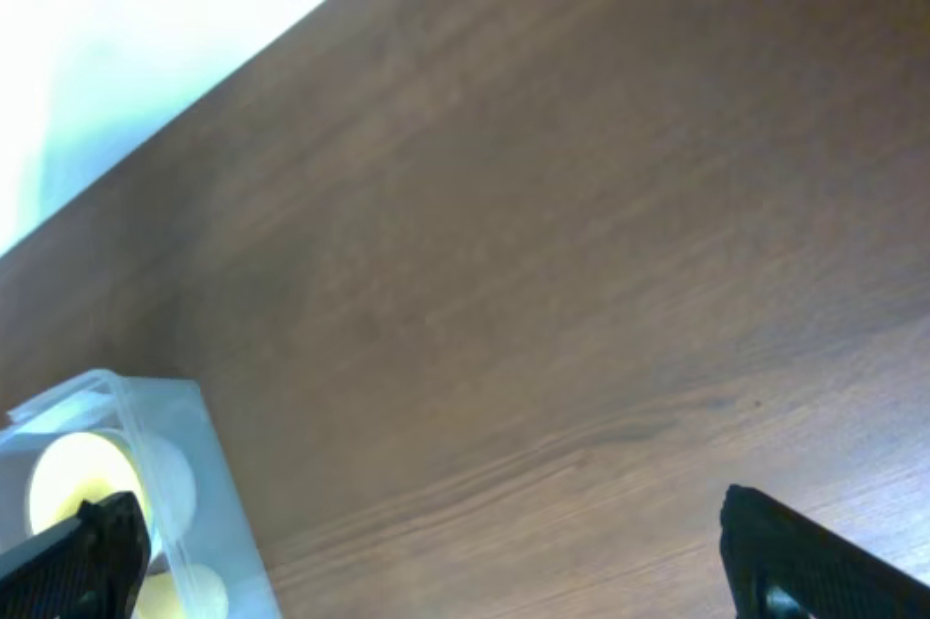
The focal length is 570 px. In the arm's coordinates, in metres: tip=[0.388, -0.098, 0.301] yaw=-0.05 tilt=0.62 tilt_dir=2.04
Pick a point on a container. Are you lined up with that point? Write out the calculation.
Container: at (188, 465)
Spot straight below the gripper: (573, 410)
Offset right in the image: about -0.289 m
Offset up in the image: about -0.050 m
Image right, in the arm's axes = (cos(yaw), sin(yaw)) = (cos(-0.05), sin(-0.05)) = (0.999, -0.050)
Image up, in the arm's axes = (-sin(yaw), cos(yaw)) = (0.050, 0.999)
Move = offset right * image right + offset up * image up = -0.289 * (0.999, -0.050) + (-0.050) * (0.050, 0.999) = (-0.291, -0.036) m
New position = tip + move = (0.388, -0.098) + (-0.291, -0.036) = (0.097, -0.134) m
Distance to move = sqrt((-0.291)^2 + (-0.036)^2) = 0.293 m
Lined up (within 0.02 m)? 0.293 >= 0.02, so no
